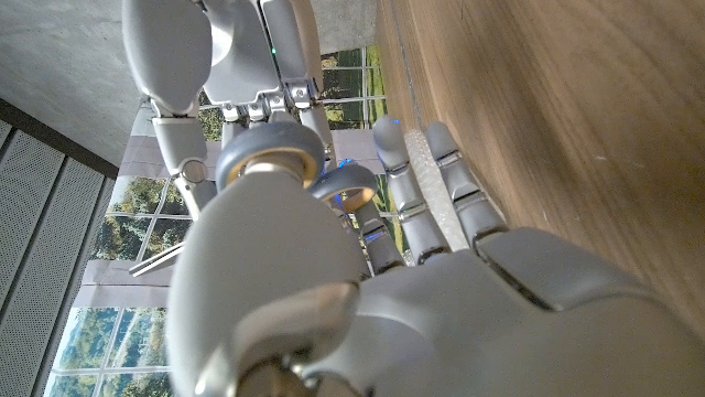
| camera depth of point <188, 189> | 139 mm. |
| point <294, 25> distance to camera | 153 mm. |
| point <162, 374> z distance from camera | 528 mm. |
